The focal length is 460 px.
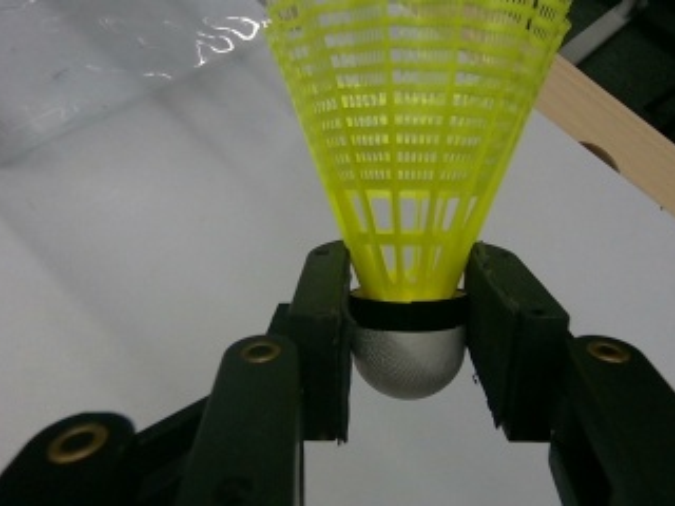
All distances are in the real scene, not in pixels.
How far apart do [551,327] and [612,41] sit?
162.4 cm

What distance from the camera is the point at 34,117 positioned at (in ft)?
0.944

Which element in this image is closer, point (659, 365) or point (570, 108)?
point (659, 365)

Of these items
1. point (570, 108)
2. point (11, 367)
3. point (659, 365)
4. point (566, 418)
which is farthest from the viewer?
point (570, 108)

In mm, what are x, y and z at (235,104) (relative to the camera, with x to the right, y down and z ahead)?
(-67, -98, 306)

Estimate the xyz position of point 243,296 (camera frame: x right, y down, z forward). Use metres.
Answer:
(-0.051, 0.024, 0.256)

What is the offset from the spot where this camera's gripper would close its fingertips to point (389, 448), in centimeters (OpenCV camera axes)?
(0.9, 9.3, 12.0)

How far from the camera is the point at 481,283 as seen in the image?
0.086 meters

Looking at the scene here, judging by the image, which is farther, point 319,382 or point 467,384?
point 467,384

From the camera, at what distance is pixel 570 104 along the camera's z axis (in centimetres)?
36.8

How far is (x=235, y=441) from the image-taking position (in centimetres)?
5.3

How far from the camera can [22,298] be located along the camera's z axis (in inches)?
9.63

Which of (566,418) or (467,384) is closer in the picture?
(566,418)

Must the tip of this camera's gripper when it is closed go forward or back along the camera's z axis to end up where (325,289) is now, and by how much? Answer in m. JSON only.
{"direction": "back", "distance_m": 0.029}

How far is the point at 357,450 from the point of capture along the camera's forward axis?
230 mm

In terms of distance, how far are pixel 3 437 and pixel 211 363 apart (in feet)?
0.309

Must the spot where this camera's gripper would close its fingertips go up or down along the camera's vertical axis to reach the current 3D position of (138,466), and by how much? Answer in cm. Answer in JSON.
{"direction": "down", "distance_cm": 2.2}

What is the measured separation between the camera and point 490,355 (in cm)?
8.2

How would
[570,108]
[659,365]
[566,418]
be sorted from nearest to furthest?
1. [566,418]
2. [659,365]
3. [570,108]

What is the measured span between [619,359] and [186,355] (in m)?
0.215

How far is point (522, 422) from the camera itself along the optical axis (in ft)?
0.245

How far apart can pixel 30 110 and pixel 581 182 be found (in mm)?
357

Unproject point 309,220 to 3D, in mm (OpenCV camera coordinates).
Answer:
(-17, -20, 278)

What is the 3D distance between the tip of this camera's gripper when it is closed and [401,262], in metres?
0.024

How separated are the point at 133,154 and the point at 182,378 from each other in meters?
0.138

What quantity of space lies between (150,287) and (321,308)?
7.96 inches

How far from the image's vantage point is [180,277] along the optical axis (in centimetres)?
25.7
